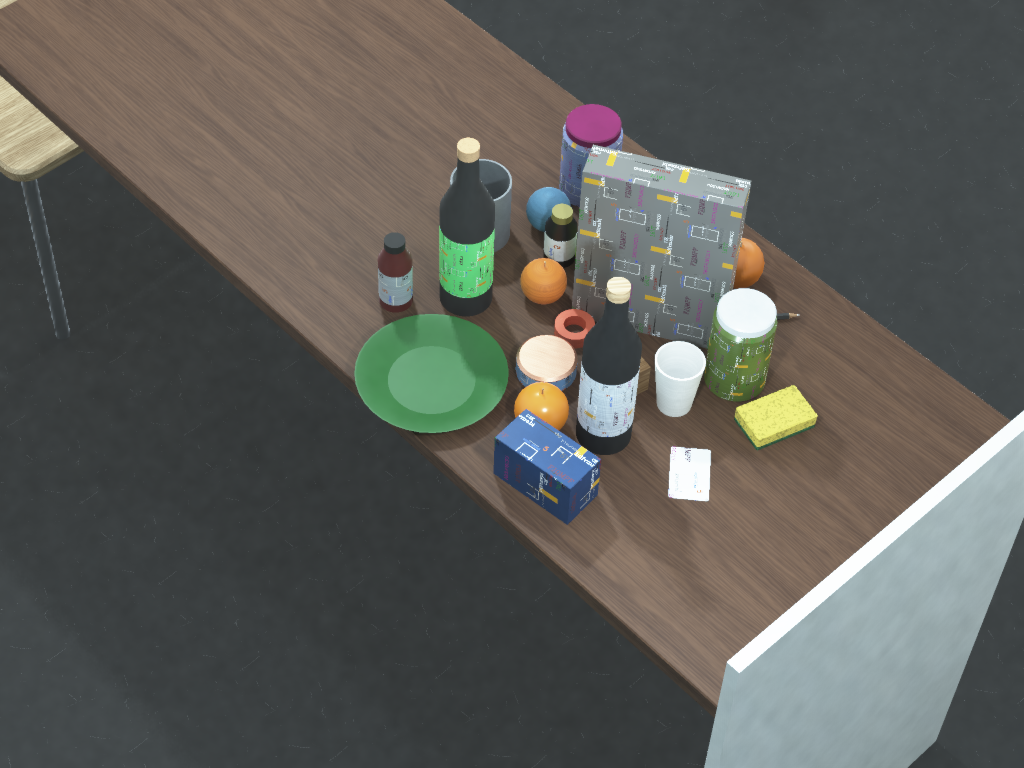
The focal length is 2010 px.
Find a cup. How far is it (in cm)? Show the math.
Pixel: (677, 376)
Edge pixels: (680, 341), (680, 415)
Span in the image = 415 - 341 = 74 px
Actual span ≈ 10.2 cm
Distance from the camera = focal length * actual span / span in the image = 2010 * 10.2 / 74 = 277.1 cm
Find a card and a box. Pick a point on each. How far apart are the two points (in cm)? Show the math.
Card: pixel (689, 474), depth ≈ 269.6 cm
Box: pixel (658, 241), depth ≈ 270.1 cm
Offset in the image plane ≈ 31.6 cm
Depth offset = 270.1 - 269.6 = 0.5 cm
Distance = sqrt(offset in the image plane^2 + depth offset^2) = sqrt(31.6^2 + 0.5^2) = 31.6 cm
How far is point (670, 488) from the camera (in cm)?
268.1
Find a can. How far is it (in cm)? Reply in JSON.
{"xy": [546, 361], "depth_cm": 276.9}
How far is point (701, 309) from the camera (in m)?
2.779
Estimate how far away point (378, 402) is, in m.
2.741
